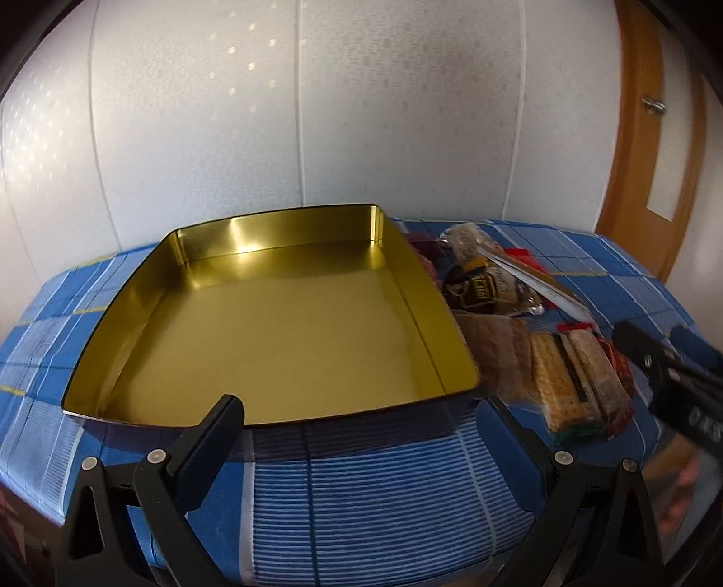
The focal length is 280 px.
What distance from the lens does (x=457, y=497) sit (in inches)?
4.96

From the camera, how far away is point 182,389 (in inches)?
7.03

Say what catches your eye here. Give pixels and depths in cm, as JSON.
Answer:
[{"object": "gold tin", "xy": [270, 316], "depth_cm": 24.5}]

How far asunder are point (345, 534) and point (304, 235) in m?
0.323

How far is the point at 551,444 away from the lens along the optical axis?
14.4cm

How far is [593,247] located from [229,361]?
654mm

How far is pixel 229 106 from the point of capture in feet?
0.979

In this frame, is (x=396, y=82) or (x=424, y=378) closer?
(x=424, y=378)

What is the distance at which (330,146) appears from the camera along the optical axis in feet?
1.237

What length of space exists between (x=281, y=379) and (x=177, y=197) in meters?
0.399

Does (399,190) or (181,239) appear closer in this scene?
(181,239)

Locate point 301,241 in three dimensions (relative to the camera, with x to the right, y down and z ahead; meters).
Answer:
(-0.075, -0.095, 0.346)

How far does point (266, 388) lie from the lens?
0.187 m

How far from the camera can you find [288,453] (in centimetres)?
13.7

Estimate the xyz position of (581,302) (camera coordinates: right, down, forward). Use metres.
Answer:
(0.244, -0.013, 0.234)

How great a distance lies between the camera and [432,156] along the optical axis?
16.03 inches

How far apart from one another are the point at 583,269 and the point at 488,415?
16.19 inches

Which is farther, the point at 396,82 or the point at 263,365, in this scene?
the point at 396,82
